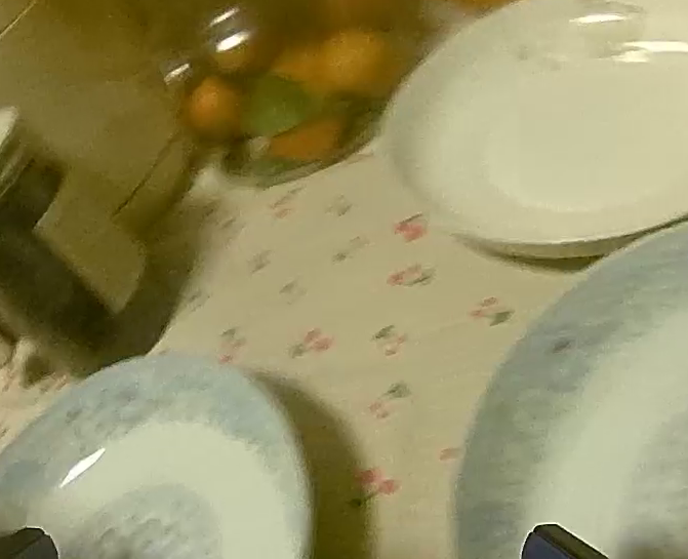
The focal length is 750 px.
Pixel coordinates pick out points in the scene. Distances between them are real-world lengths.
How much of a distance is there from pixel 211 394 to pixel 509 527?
12.2 cm

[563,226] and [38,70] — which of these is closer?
[563,226]

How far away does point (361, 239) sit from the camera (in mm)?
323

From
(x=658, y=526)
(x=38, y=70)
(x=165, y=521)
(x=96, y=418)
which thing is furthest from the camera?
(x=38, y=70)

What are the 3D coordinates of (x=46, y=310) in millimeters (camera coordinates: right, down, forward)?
(-127, 12, 311)

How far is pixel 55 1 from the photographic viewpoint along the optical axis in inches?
13.51

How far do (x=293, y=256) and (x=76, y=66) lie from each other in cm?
14.6

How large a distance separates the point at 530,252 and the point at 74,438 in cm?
19.5

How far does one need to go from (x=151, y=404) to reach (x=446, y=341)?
0.386 ft

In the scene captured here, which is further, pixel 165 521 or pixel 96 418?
pixel 96 418

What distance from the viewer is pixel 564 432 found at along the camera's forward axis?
0.215m

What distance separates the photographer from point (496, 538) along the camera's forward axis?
0.638 feet

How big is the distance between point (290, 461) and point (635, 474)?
0.103m

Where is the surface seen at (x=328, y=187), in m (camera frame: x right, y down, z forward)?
(-0.007, -0.043, 0.354)

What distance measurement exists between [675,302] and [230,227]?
0.718 feet

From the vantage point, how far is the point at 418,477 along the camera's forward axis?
235 millimetres

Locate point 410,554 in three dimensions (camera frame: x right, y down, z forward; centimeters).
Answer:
(2.1, 8.1, 21.8)

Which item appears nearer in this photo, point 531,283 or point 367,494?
point 367,494

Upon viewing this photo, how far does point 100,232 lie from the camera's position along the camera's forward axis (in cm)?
32.0

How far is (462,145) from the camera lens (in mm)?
328

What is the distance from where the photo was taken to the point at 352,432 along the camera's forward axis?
258 mm

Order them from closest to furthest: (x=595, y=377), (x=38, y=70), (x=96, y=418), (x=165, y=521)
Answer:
(x=595, y=377)
(x=165, y=521)
(x=96, y=418)
(x=38, y=70)

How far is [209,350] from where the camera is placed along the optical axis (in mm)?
322
